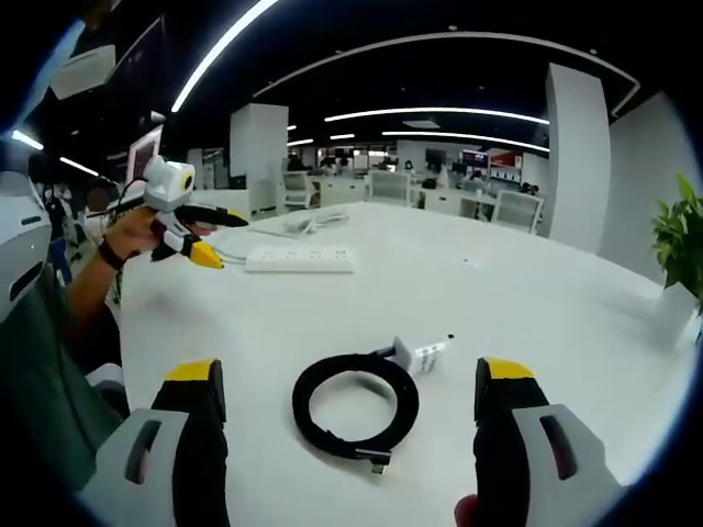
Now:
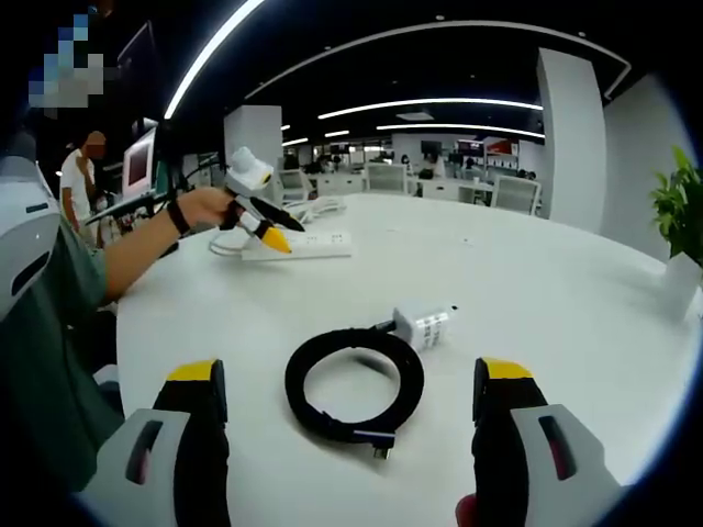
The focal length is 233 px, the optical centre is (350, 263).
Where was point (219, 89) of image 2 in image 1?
[227, 86]
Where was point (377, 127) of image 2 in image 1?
[382, 133]
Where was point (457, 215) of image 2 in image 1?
[458, 232]
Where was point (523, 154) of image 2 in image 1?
[526, 167]
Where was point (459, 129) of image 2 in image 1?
[465, 138]
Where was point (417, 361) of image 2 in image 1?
[414, 387]
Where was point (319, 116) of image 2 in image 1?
[325, 119]
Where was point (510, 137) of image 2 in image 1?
[514, 150]
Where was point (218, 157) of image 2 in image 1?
[222, 153]
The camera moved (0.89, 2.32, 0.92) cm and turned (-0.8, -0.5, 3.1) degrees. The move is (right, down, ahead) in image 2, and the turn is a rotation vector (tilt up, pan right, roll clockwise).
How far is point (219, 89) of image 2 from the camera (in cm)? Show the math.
Match in image 1: (227, 86)
Lens distortion: too large to triangulate
Estimated depth: about 280.3 cm
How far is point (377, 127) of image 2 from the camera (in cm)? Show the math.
Match in image 1: (382, 133)
Lens distortion: too large to triangulate
Estimated depth: about 487.5 cm
